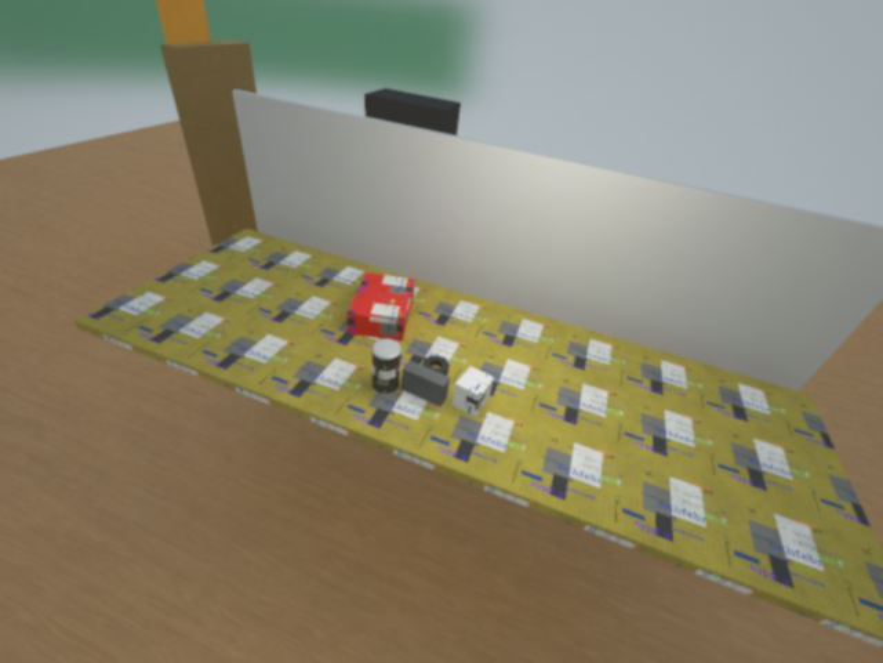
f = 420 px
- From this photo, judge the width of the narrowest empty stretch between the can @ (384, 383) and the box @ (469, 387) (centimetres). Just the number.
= 14
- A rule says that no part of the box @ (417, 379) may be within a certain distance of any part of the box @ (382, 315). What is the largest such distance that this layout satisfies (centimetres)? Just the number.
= 15
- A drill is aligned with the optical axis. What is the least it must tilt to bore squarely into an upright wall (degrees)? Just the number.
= 39
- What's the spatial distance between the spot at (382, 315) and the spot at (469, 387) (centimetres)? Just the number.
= 33
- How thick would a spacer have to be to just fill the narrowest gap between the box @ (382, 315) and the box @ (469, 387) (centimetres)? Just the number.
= 23
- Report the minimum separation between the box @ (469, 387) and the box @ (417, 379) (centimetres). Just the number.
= 2
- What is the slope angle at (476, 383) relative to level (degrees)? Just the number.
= 1
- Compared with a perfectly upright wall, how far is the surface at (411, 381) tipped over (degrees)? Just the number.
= 1
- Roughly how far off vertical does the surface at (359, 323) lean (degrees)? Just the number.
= 0
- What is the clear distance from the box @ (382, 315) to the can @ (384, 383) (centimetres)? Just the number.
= 14
